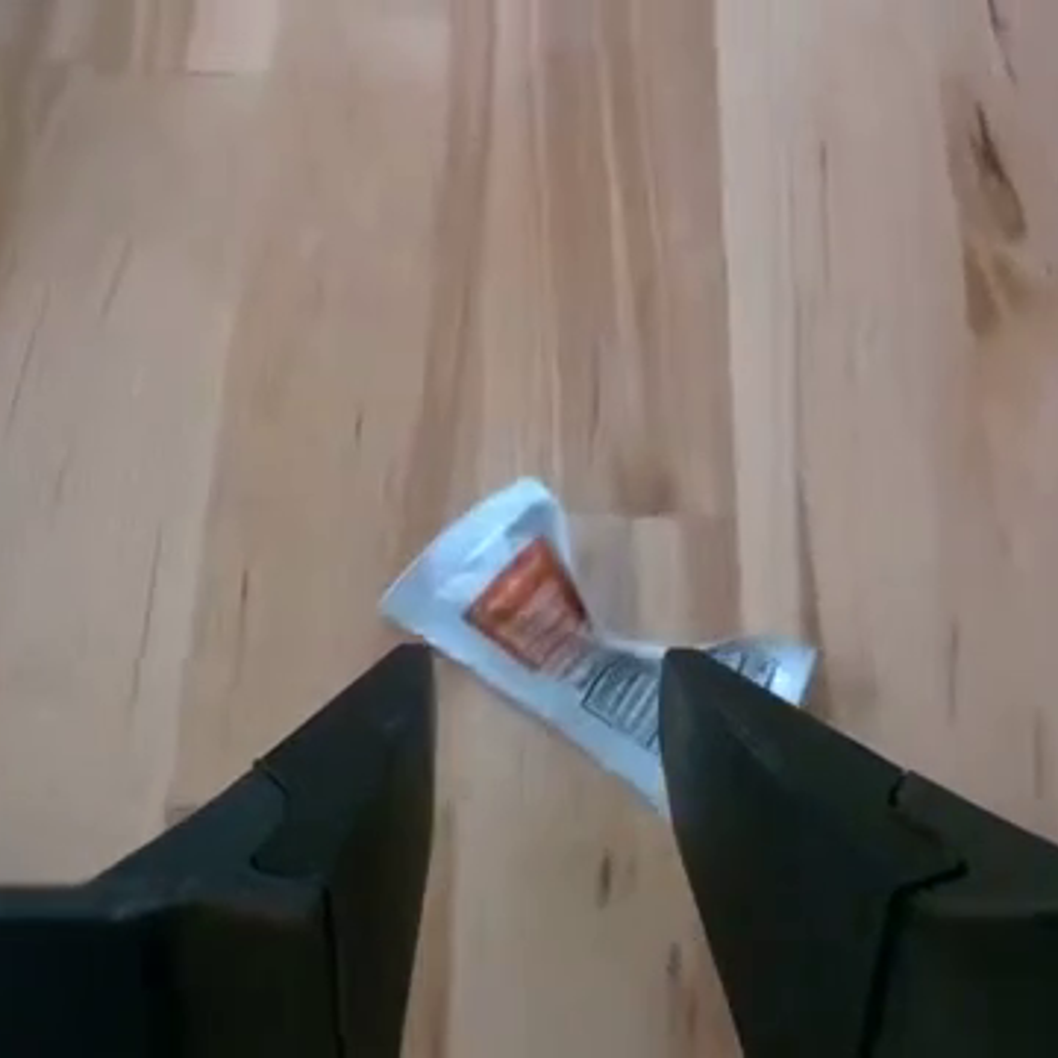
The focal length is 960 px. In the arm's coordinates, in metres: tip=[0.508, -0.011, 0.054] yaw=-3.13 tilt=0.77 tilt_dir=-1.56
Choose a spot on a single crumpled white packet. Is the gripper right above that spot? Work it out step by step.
Single crumpled white packet: at (556, 636)
Going straight down, the gripper lands at: (542, 766)
Offset right in the image ~ 0.003 m
Offset up in the image ~ 0.020 m
Image right, in the arm's axes = (cos(yaw), sin(yaw)) = (cos(-3.13), sin(-3.13)) = (-1.000, -0.012)
Image up, in the arm's axes = (-sin(yaw), cos(yaw)) = (0.012, -1.000)
Move = offset right * image right + offset up * image up = 0.003 * (-1.000, -0.012) + 0.020 * (0.012, -1.000) = (-0.003, -0.020) m
Target = tip + move = (0.508, -0.011) + (-0.003, -0.020) = (0.505, -0.031) m
Length of the move = sqrt((-0.003)**2 + (-0.020)**2) = 0.02022 m
Lined up (within 0.02 m)? 0.02022 >= 0.02, so no
